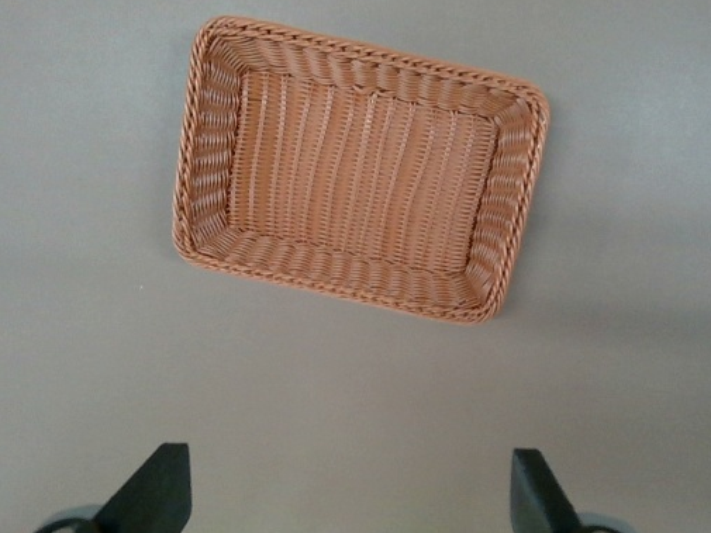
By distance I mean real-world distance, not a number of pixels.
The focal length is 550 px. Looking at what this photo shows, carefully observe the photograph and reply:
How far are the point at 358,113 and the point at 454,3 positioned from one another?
0.145 metres

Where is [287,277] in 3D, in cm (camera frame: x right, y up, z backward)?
(-6.9, -1.2, -56.4)

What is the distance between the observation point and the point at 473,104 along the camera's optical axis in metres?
0.547

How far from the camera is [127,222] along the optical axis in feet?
2.057

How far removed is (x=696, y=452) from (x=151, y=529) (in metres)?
0.697

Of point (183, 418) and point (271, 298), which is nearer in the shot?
point (271, 298)

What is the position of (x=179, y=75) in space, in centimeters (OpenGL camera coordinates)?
(-18.5, 20.2, -58.6)

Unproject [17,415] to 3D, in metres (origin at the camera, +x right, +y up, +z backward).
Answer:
(-0.418, -0.185, -0.693)

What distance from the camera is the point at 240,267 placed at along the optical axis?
56.7 centimetres

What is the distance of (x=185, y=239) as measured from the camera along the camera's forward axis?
565 millimetres

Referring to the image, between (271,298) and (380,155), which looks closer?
(380,155)

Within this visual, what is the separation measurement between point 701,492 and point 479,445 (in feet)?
0.927

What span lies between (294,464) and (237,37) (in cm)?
48.9

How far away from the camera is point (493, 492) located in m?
0.662

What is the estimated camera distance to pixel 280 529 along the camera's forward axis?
698 millimetres

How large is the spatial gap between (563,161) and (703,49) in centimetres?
17.4

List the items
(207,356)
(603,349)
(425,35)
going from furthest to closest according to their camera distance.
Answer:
(207,356)
(603,349)
(425,35)

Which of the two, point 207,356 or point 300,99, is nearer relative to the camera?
point 300,99

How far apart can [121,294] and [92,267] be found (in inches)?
1.76

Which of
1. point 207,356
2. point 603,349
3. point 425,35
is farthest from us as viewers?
point 207,356

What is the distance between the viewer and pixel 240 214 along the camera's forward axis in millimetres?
614

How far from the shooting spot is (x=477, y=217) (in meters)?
0.589

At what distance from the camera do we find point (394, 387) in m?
0.644
